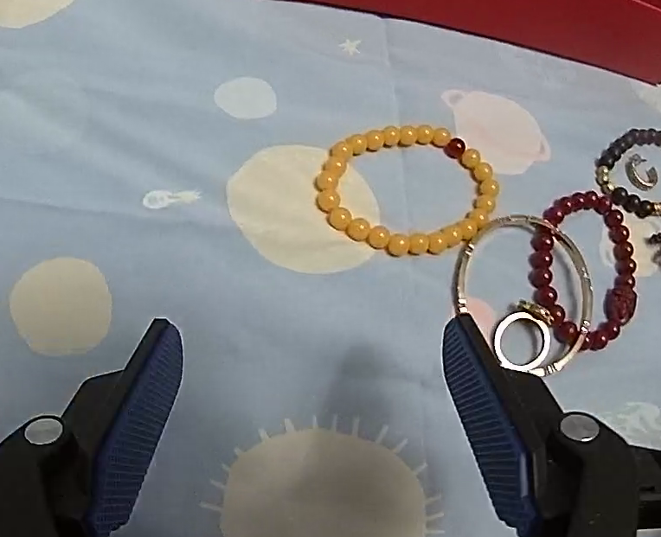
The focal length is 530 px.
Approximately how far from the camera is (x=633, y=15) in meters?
0.213

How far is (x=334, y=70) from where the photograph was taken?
21.0 cm

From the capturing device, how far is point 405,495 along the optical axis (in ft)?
0.496

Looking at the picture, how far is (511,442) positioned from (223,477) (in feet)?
0.298

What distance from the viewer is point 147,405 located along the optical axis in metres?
0.097

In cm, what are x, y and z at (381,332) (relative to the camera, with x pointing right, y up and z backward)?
(1.6, -2.1, -17.0)

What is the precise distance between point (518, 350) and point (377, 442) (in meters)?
0.060

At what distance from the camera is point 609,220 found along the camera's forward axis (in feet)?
0.680

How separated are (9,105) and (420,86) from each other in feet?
0.558

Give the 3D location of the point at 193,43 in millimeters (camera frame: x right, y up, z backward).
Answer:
(-57, 92, -200)

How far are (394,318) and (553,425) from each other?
0.303 ft

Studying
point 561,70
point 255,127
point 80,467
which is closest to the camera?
point 80,467

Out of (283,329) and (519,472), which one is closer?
(519,472)

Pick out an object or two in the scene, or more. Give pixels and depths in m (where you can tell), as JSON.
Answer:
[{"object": "cloth", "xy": [67, 108], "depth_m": 0.177}, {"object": "silver bangle", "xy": [525, 290]}, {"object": "yellow bracelet", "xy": [408, 190]}]

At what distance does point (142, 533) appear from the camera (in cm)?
13.1

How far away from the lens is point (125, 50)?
192 mm

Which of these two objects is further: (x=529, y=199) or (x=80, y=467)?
(x=529, y=199)

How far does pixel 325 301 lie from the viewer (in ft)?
0.559
